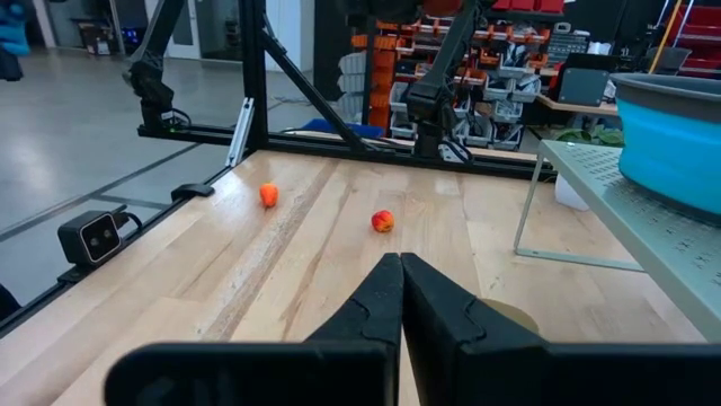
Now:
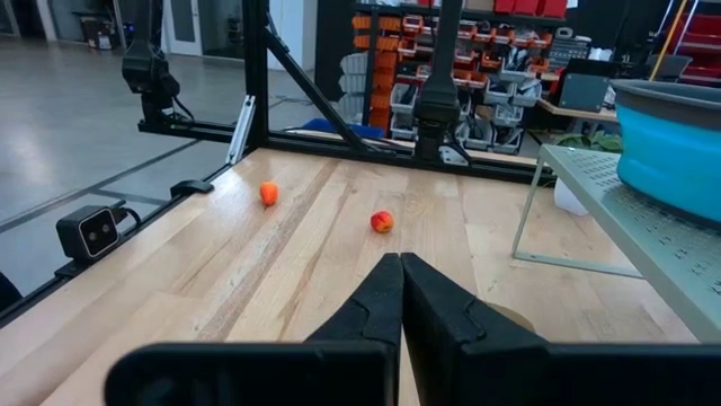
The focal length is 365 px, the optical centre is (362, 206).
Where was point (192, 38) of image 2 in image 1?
[190, 42]
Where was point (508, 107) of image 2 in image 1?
[508, 103]
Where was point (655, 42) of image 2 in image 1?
[654, 35]
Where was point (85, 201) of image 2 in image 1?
[86, 206]
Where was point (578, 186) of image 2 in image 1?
[578, 181]
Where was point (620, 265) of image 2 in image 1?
[621, 259]
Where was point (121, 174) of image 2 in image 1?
[122, 179]
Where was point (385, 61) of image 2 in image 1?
[384, 60]
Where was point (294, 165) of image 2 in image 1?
[294, 166]
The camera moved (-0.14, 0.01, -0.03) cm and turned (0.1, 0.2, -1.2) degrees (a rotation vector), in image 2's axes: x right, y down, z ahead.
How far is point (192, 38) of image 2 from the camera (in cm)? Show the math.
Same point in image 1: (190, 42)
Lens distortion: small
Without the rotation = (190, 42) rotated by (-0.1, -0.2, 1.2) degrees = (192, 39)
Disparity in y = 39 - 38 = 1 px, too small to triangulate
Estimated depth: about 509.8 cm
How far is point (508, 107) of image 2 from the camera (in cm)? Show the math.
Same point in image 1: (508, 103)
Lens distortion: small
Without the rotation = (508, 103) rotated by (-0.1, -0.2, 1.2) degrees = (509, 107)
Disparity in x = 509 - 508 = 1 px, too small to triangulate
Estimated depth: about 218.8 cm
